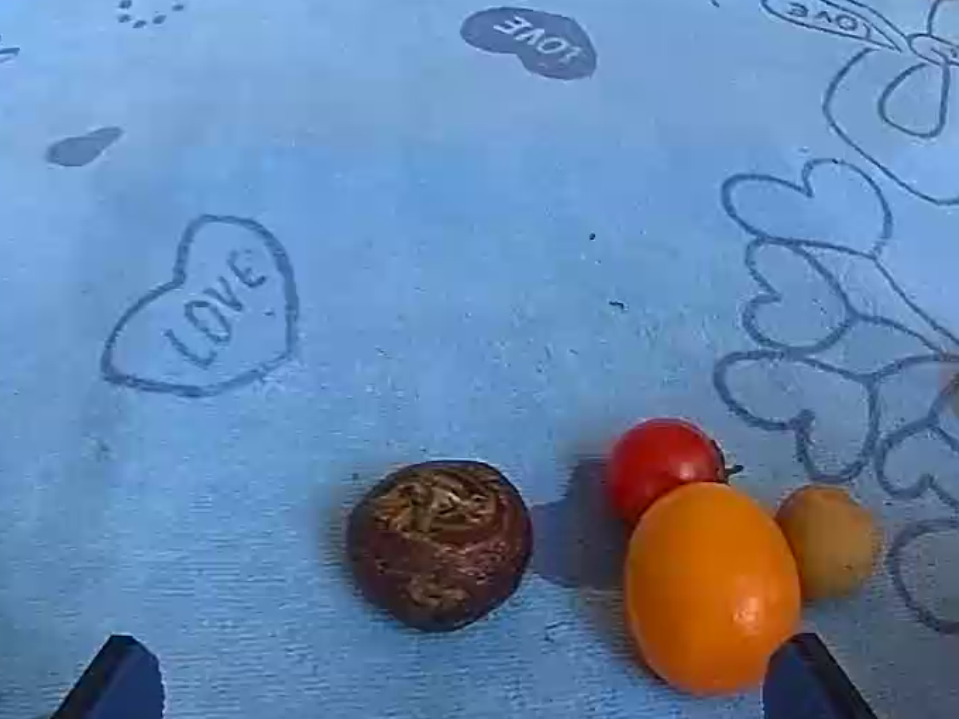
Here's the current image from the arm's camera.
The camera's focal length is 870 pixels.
### Keeping the red tomato near column 664, row 456 visible while masking the dark wrinkled fruit near column 437, row 539, from which side of the image should a card slide in: left or right?
Left

### Would turning the camera to the right make the large orange fruit near column 712, row 590 drift toward the edge of the frame?
No

### To bring the large orange fruit near column 712, row 590 into the middle of the view after focusing on the dark wrinkled fruit near column 437, row 539, should I tell the operator to pan right or left?
Right

### To get the red tomato near column 664, row 456 out of the picture by the longest sideways route, do I slide it right or left?
Left

